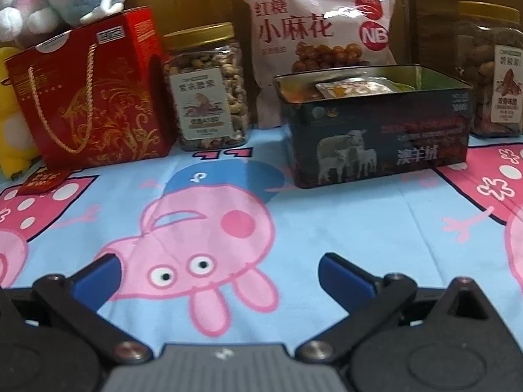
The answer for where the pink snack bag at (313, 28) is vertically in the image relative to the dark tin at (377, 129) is up.
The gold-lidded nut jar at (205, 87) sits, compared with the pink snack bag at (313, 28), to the left in the photo.
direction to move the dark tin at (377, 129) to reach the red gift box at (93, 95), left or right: left
